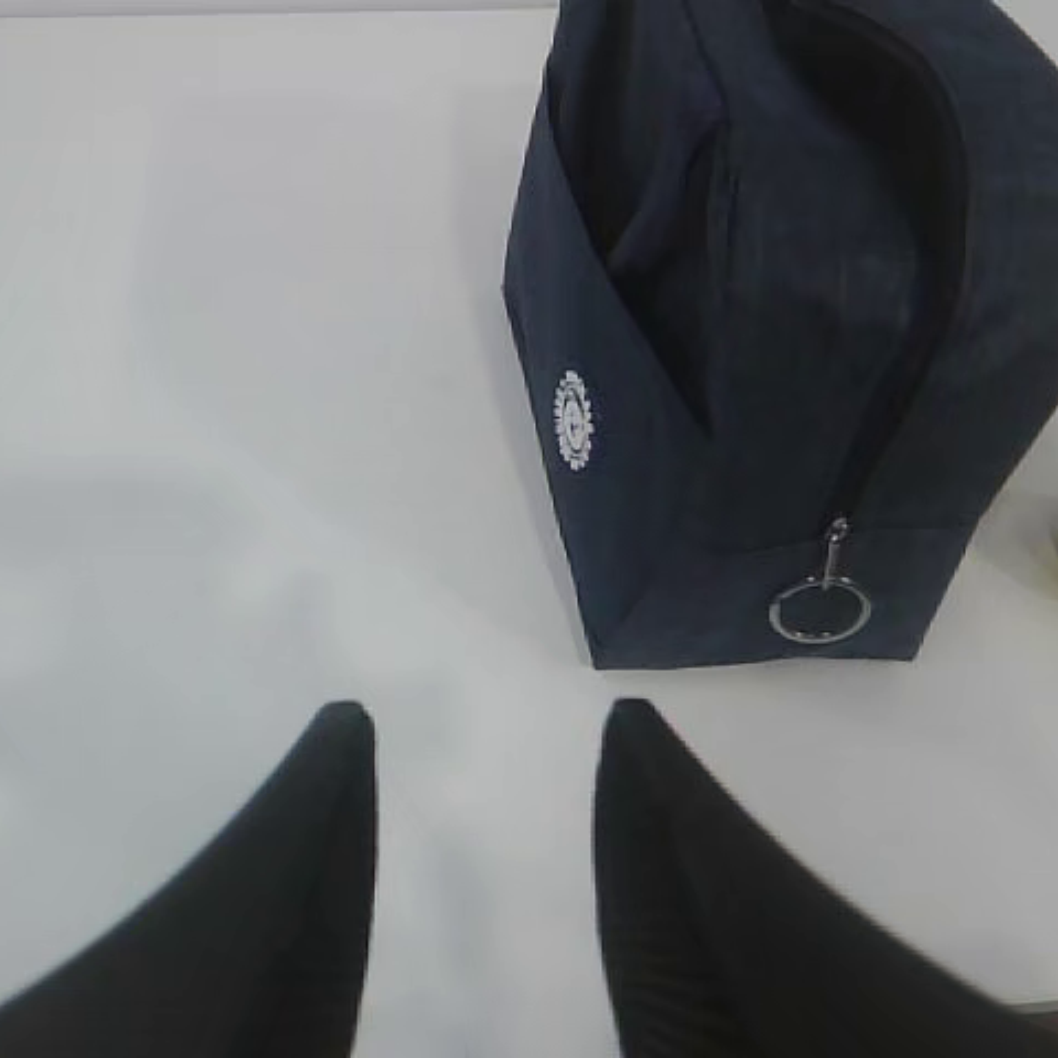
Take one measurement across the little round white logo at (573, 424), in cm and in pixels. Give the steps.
Actual span ≈ 3.3 cm
Edges: (569, 371), (578, 470)
Span in the image = sqrt((578 - 569)^2 + (470 - 371)^2) = 99 px
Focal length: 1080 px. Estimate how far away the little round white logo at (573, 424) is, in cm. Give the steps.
Depth = focal length * actual span / span in the image = 1080 * 3.3 / 99 = 36.0 cm
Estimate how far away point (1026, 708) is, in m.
0.371
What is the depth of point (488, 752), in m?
0.354
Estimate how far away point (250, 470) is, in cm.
42.3
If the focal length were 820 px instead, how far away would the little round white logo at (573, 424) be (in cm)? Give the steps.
Depth = focal length * actual span / span in the image = 820 * 3.3 / 99 = 27.3 cm
